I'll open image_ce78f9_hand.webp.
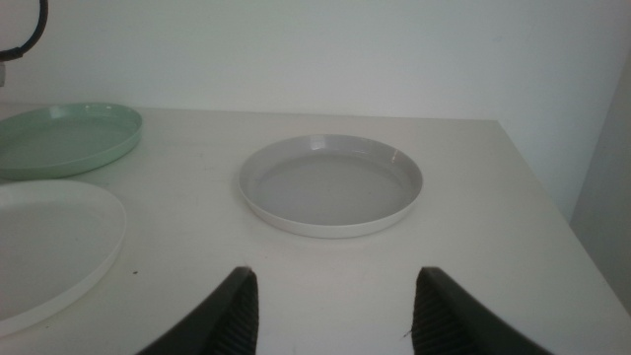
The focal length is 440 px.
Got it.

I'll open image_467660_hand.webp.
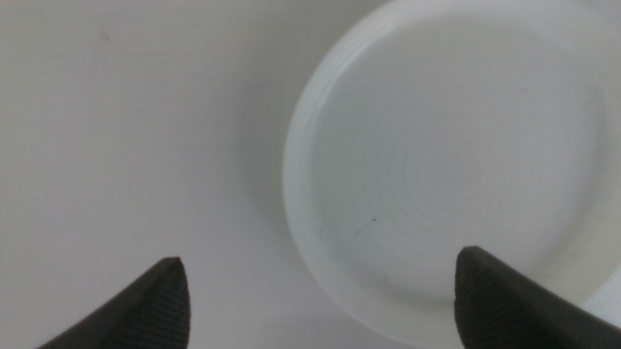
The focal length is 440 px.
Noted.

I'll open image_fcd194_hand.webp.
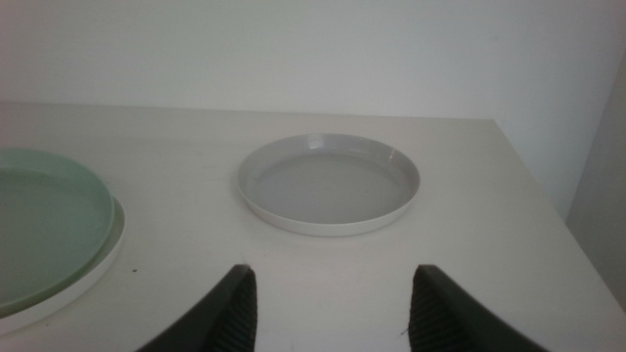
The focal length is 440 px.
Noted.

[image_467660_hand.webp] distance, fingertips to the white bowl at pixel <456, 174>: 124 mm.
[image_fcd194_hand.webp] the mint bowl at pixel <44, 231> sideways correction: Left by 246 mm.
